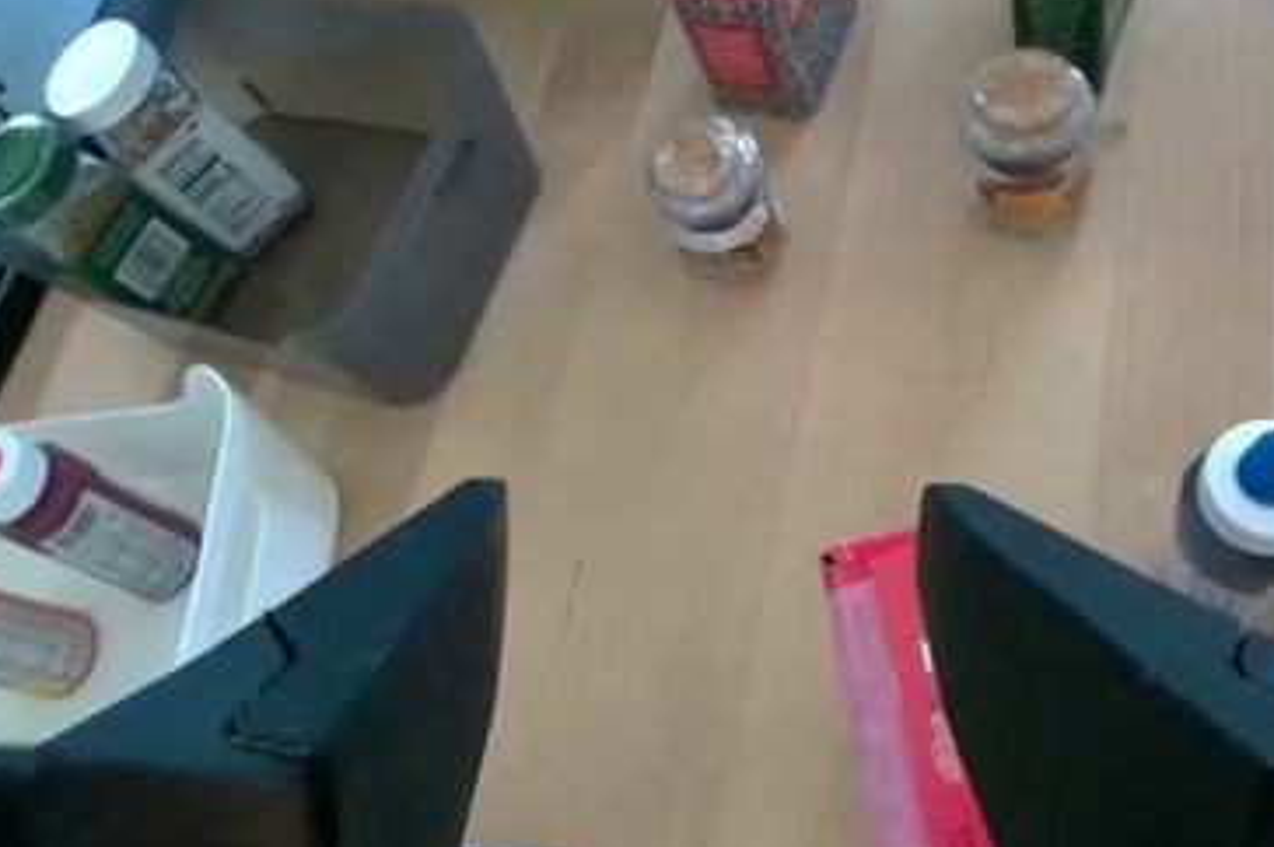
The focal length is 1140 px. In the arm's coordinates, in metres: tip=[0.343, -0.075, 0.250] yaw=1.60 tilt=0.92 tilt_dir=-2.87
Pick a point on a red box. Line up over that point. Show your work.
Red box: pixel (925, 824)
Where the gripper would land: (867, 761)
Offset right in the image ≈ 0.009 m
Offset up in the image ≈ -0.011 m
Image right, in the arm's axes = (cos(yaw), sin(yaw)) = (cos(1.60), sin(1.60)) = (-0.029, 1.000)
Image up, in the arm's axes = (-sin(yaw), cos(yaw)) = (-1.000, -0.029)
Move = offset right * image right + offset up * image up = 0.009 * (-0.029, 1.000) + (-0.011) * (-1.000, -0.029) = (0.011, 0.009) m
New position = tip + move = (0.343, -0.075) + (0.011, 0.009) = (0.354, -0.066) m
Distance to move = sqrt(0.011^2 + 0.009^2) = 0.014 m
Already lined up (within 0.02 m)? 0.014 < 0.02, so yes
